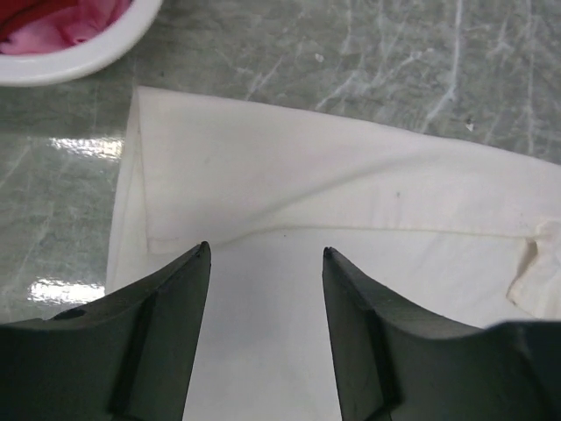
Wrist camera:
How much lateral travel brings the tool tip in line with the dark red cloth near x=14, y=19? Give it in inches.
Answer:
4.3 inches to the left
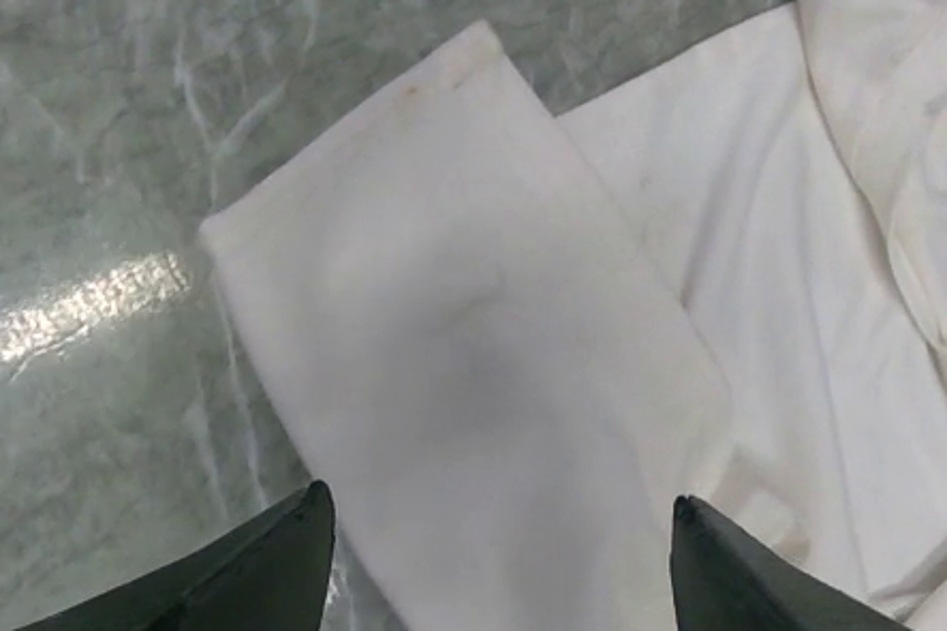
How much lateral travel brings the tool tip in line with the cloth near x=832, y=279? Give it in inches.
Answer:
4.4 inches to the right
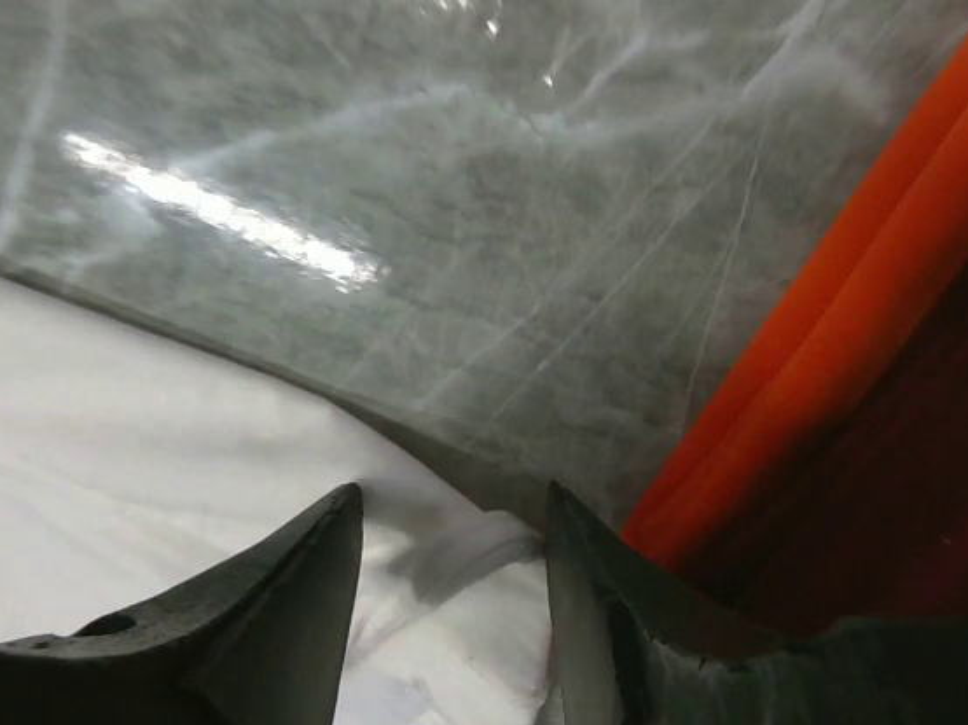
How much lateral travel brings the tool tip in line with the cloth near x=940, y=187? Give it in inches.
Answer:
2.9 inches to the right
